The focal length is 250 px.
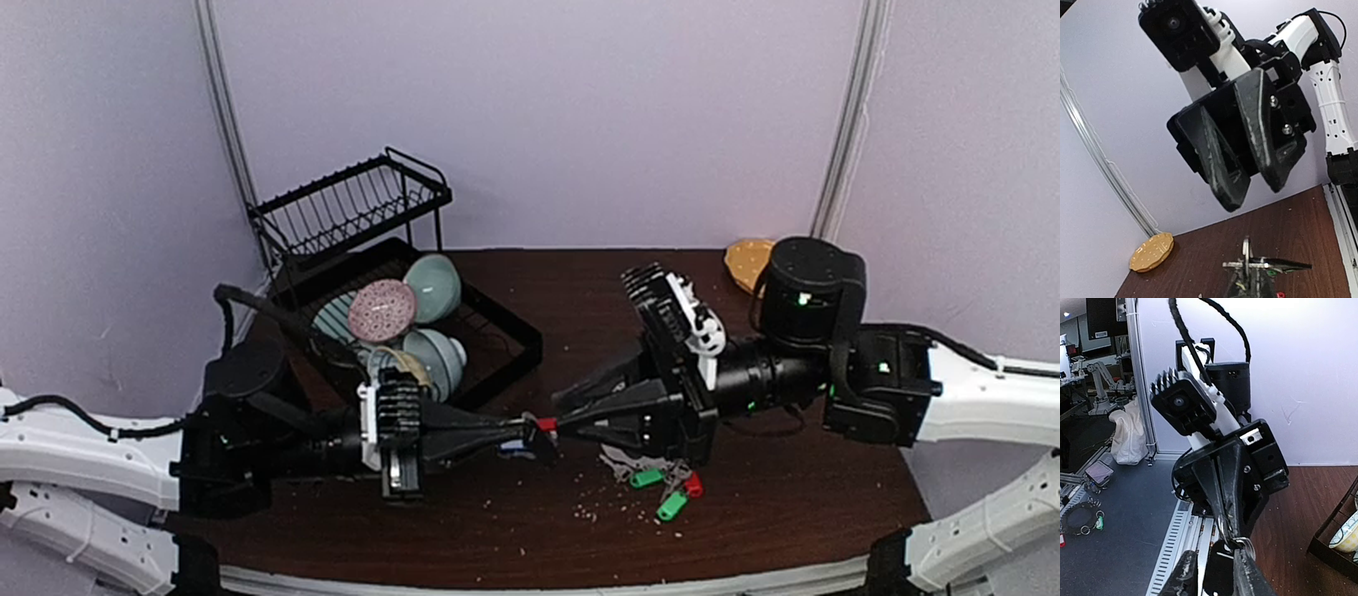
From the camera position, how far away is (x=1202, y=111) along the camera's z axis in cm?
15.9

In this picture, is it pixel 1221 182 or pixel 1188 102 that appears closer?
pixel 1221 182

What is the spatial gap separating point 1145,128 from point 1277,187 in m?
0.764

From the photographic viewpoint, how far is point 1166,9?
0.419ft

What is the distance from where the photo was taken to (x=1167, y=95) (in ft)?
2.485

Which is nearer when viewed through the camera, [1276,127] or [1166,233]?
[1276,127]

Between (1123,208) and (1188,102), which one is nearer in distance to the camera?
(1188,102)

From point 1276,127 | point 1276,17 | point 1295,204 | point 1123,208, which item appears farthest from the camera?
point 1123,208

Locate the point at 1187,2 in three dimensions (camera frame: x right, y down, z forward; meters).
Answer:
(-0.015, -0.084, 0.127)

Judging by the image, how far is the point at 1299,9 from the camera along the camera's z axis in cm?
56.2

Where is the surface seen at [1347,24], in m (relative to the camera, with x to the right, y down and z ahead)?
(0.358, -0.341, 0.538)

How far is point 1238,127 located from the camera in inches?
6.91

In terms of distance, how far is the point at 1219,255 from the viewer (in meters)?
0.634

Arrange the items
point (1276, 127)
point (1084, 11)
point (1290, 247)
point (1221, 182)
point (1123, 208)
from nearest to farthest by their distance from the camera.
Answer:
1. point (1221, 182)
2. point (1276, 127)
3. point (1290, 247)
4. point (1084, 11)
5. point (1123, 208)

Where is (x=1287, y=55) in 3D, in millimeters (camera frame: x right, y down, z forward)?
(94, -115, 281)

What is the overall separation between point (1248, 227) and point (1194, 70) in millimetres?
592

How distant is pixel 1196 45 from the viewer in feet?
0.476

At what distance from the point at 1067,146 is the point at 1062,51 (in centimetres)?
36.3

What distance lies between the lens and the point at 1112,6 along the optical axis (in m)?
0.700

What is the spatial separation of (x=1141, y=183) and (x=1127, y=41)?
50.4cm

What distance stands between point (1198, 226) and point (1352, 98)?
0.691m

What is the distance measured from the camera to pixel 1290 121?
0.536ft

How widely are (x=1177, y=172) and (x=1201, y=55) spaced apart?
72.1cm
